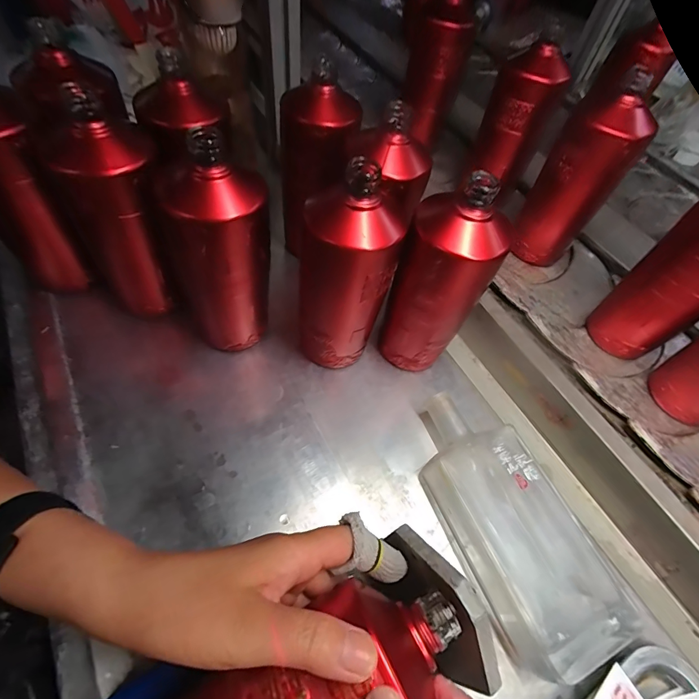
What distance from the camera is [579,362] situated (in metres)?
0.431

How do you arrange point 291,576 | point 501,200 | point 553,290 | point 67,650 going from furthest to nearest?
1. point 501,200
2. point 553,290
3. point 67,650
4. point 291,576

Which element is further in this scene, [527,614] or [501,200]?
[501,200]

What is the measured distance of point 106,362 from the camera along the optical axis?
39.2 centimetres

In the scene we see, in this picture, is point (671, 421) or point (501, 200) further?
point (501, 200)

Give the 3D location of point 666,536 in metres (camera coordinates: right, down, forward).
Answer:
(0.290, 0.171, 0.351)

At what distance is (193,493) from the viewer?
330 millimetres

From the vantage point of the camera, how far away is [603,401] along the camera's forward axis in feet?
1.340

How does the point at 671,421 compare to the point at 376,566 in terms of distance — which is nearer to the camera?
the point at 376,566

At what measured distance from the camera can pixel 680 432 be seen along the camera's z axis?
40.0 cm

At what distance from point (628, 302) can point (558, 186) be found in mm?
150

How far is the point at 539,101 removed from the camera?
1.469 feet

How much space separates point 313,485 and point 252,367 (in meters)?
0.139

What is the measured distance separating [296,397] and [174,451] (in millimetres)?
122

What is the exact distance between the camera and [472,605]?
20.4 centimetres

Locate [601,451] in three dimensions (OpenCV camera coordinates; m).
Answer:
(0.250, 0.102, 0.380)

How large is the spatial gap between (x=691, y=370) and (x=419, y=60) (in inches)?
21.65

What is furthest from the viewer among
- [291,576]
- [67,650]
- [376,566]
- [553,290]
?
[553,290]

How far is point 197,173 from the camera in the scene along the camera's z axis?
0.876 ft

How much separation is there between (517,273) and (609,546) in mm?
323

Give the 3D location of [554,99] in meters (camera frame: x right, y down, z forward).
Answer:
(0.247, -0.301, 0.462)

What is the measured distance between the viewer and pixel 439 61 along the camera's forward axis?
530 mm

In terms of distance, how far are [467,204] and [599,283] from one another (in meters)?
0.345
